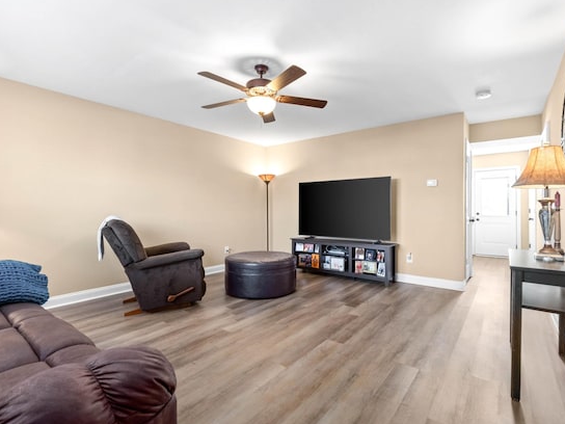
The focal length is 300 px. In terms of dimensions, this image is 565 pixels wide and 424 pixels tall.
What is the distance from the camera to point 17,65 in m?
2.88

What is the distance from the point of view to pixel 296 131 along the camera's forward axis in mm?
5043

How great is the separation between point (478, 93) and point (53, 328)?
412 cm

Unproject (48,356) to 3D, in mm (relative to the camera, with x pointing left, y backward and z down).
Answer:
(846, -1139, 524)

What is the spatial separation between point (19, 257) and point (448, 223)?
16.6 feet

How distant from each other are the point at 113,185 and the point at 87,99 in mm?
1049

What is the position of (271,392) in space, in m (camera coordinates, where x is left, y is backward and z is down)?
(0.06, -1.85, 1.09)

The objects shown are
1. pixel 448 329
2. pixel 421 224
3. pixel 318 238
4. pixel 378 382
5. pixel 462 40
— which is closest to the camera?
pixel 378 382

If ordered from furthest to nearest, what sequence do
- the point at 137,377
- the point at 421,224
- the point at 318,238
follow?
the point at 318,238
the point at 421,224
the point at 137,377

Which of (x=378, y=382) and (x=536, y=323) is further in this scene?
(x=536, y=323)

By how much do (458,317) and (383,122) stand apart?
2837 mm

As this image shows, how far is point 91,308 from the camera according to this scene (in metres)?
3.43

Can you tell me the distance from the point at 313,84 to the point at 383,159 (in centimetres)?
202

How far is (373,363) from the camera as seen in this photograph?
84.9 inches

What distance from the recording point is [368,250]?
4517 millimetres

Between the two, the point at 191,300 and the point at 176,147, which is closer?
the point at 191,300

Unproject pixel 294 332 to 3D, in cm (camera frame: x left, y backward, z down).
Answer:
(-11, -271, 107)

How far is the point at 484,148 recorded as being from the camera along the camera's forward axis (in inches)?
189

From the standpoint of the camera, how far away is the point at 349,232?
479 cm

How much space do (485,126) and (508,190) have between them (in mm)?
2799

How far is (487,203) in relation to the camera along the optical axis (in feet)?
21.6

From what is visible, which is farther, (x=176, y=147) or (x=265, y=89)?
(x=176, y=147)

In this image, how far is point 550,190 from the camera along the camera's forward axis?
303 cm
